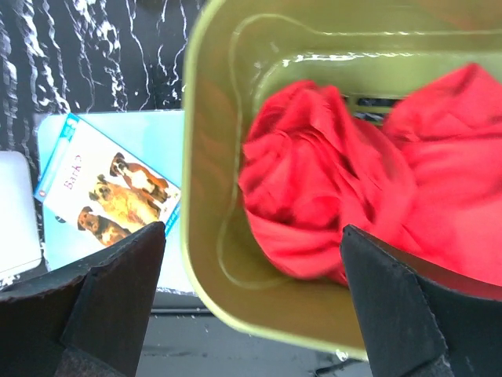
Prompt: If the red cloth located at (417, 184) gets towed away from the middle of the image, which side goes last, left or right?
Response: Left

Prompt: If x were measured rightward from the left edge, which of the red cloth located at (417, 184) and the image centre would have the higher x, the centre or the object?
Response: The object

